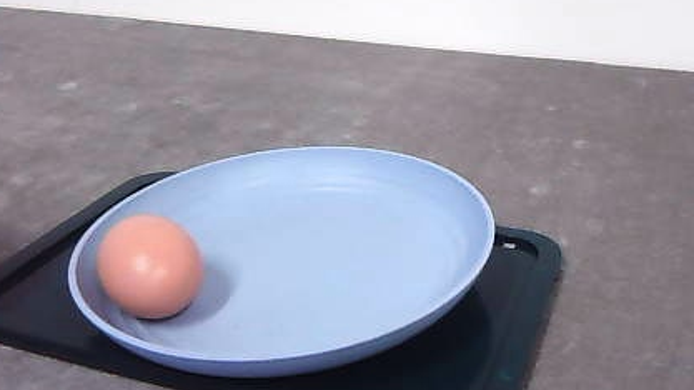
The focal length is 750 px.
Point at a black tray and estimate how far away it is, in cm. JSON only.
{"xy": [475, 355], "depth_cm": 33.2}
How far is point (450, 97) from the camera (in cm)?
62.4
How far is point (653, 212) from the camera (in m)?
0.457
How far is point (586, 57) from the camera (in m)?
0.708
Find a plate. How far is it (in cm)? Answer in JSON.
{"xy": [338, 250], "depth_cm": 39.4}
